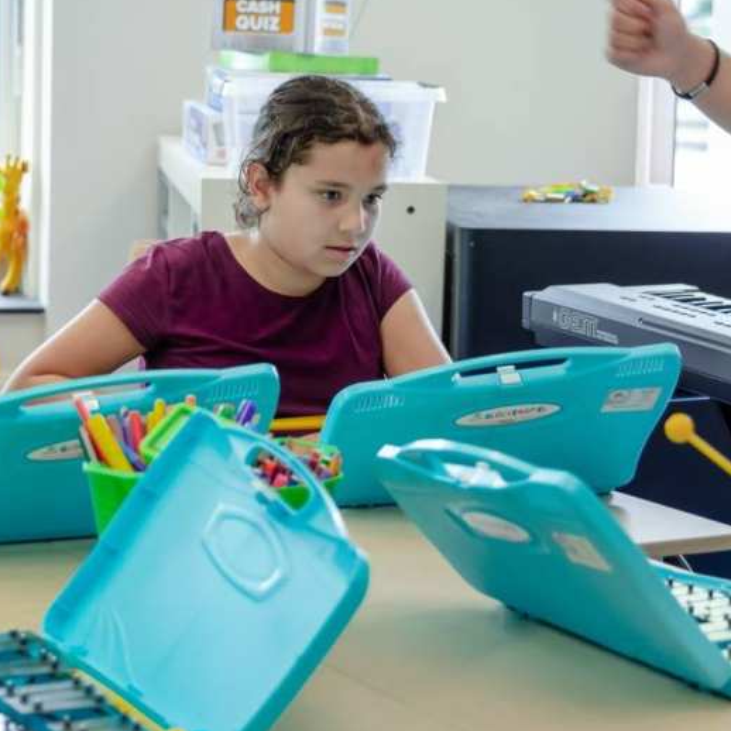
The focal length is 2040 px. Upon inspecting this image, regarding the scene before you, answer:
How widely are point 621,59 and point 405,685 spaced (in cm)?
105

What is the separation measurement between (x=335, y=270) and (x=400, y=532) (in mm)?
545

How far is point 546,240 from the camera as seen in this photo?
325 centimetres

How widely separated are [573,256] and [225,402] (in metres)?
1.49

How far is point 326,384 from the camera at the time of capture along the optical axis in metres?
2.44

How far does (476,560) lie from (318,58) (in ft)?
6.10

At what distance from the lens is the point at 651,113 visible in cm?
434

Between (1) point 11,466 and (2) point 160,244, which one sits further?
(2) point 160,244

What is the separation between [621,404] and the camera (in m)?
1.89

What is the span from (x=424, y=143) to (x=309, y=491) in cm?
219

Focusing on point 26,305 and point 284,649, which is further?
point 26,305

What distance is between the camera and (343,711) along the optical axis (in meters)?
1.36

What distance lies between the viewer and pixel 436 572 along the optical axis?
174cm

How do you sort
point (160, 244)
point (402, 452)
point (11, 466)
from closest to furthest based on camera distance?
1. point (402, 452)
2. point (11, 466)
3. point (160, 244)

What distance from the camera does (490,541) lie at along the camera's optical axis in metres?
1.50

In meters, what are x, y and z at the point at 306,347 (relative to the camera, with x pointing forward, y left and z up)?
(2.45, 0.07, 0.02)

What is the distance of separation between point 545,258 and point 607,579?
1891 mm

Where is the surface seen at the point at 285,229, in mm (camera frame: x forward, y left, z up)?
(2388, 93, 159)

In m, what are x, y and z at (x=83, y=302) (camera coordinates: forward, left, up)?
(4.21, 0.57, 0.13)

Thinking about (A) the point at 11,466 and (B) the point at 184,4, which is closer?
(A) the point at 11,466

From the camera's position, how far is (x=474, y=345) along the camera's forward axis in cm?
326

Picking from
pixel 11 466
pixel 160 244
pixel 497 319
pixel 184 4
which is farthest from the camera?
pixel 184 4

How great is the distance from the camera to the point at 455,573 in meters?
1.74
